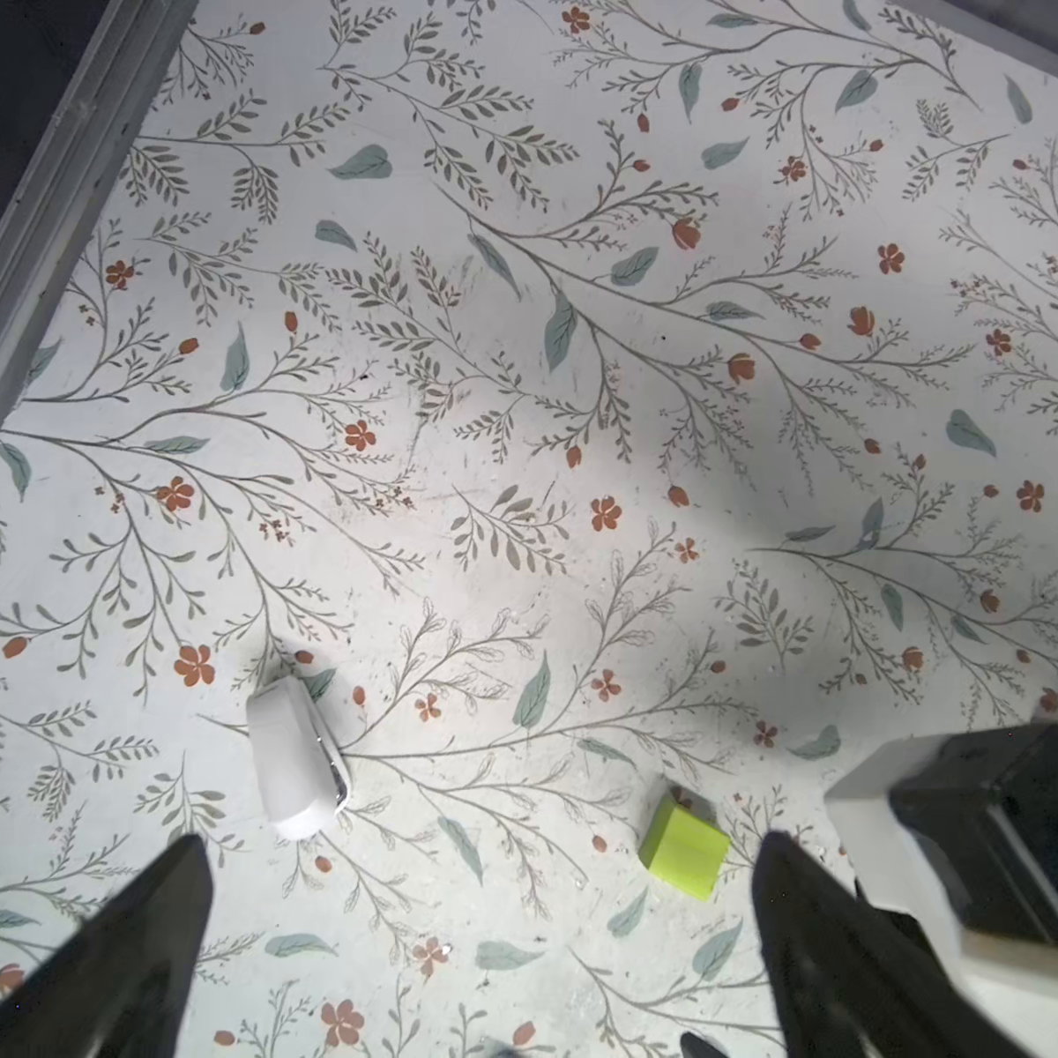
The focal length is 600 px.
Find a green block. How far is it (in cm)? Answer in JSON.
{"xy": [682, 850], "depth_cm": 27.2}
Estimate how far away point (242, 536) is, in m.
0.286
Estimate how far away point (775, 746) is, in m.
0.296
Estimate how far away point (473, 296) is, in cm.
30.8
